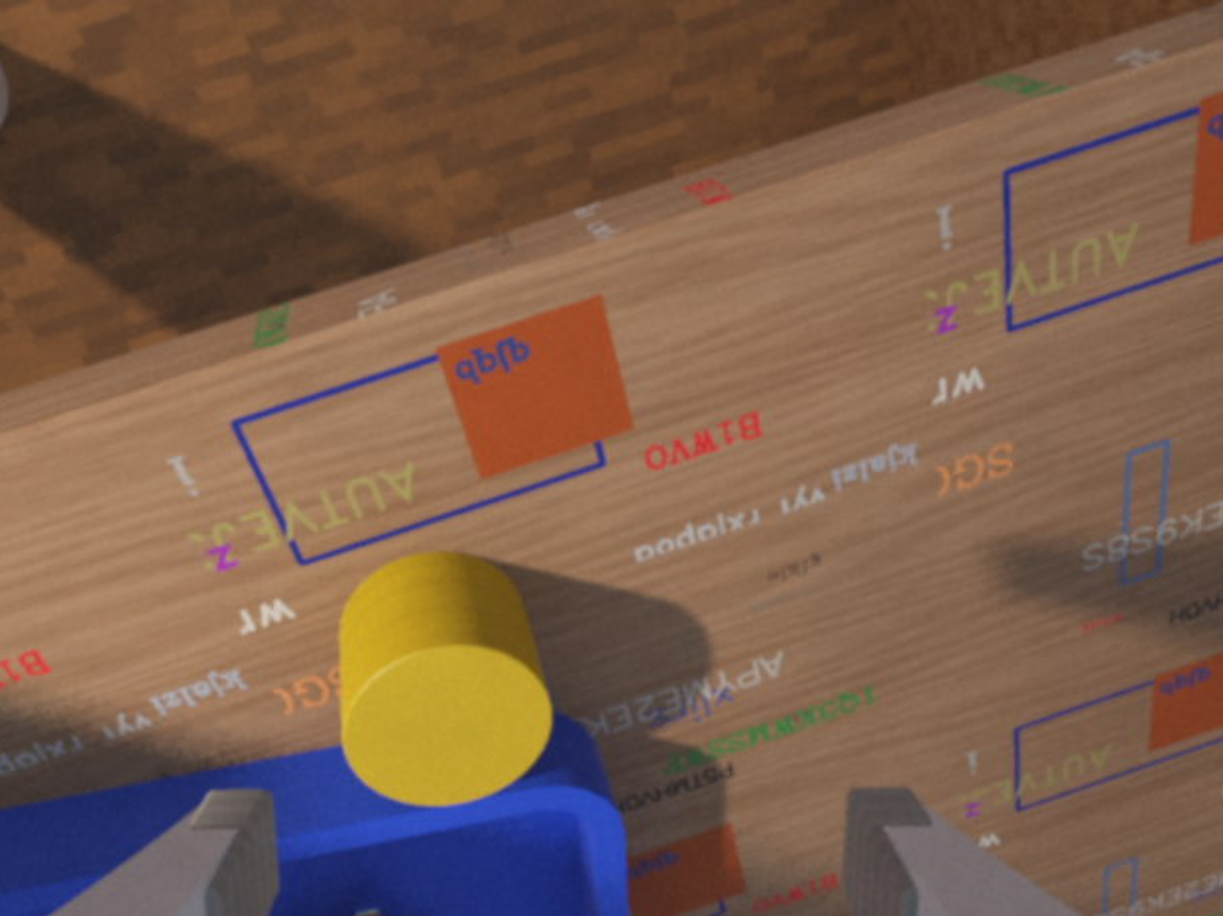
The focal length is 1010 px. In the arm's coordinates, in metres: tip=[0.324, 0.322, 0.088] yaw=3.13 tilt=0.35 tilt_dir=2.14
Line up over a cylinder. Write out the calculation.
Cylinder: pixel (441, 681)
Going straight down, the gripper lands at: (444, 393)
Gap right in the picture ≈ -0.007 m
Gap up in the picture ≈ -0.051 m
Picture right, in the arm's axes = (cos(yaw), sin(yaw)) = (cos(3.13), sin(3.13)) = (-1.000, 0.012)
Picture up, in the arm's axes = (-sin(yaw), cos(yaw)) = (-0.012, -1.000)
Move = gap right * picture right + gap up * picture up = -0.007 * (-1.000, 0.012) + (-0.051) * (-0.012, -1.000) = (0.008, 0.051) m
Goal = tip + move = (0.324, 0.322) + (0.008, 0.051) = (0.332, 0.373) m
Length of the move = sqrt(0.008^2 + 0.051^2) = 0.052 m
Lined up already (within 0.02 m)? 0.052 >= 0.02, so no
